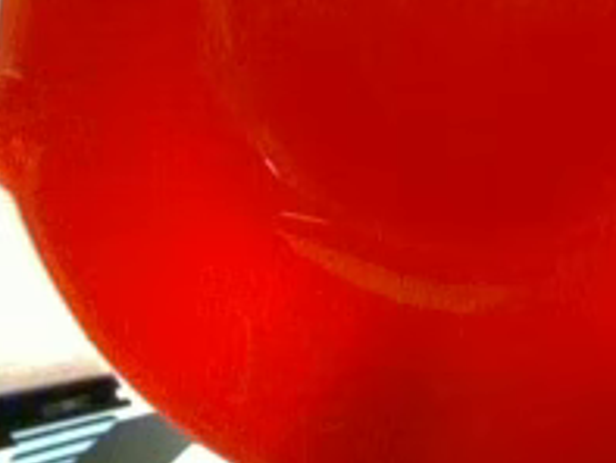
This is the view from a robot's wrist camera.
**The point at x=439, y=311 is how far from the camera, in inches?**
3.6

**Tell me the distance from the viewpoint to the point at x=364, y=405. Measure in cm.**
8.3

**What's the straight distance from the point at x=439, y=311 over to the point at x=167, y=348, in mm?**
24

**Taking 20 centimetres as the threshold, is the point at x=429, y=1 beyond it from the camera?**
no

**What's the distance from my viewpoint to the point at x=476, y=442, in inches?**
3.1

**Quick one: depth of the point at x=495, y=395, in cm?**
8.4

